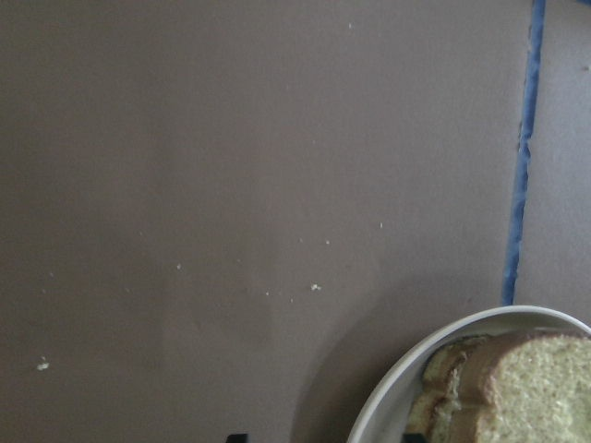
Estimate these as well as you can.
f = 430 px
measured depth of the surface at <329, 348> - 0.222 m
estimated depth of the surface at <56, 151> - 0.185 m
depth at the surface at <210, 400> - 0.205 m
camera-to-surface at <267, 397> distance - 0.213 m
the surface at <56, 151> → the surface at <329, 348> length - 0.158 m
